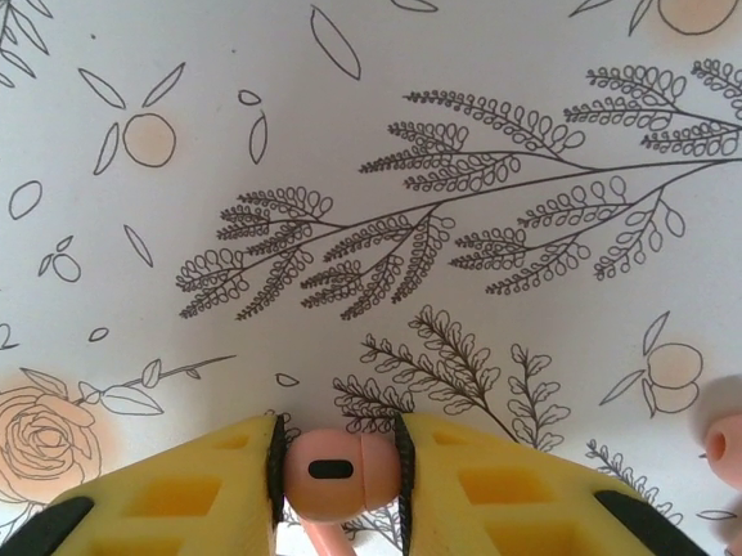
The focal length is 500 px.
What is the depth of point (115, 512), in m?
0.060
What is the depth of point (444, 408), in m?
0.092
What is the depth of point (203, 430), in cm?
9.6
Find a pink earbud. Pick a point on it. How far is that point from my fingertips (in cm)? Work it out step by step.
Where the fingertips would meet: at (340, 438), depth ~ 9.3 cm
Pink earbud: at (343, 475), depth ~ 8.2 cm
Ahead = object depth - fingertip depth = 8.2 - 9.3 = -1.1 cm
Right of the fingertips ~ 0.0 cm
Down from the fingertips ~ 0.2 cm
Straight-line distance = sqrt(ahead**2 + right**2 + down**2) = sqrt((-1.1)**2 + 0.0**2 + 0.2**2) = 1.1 cm
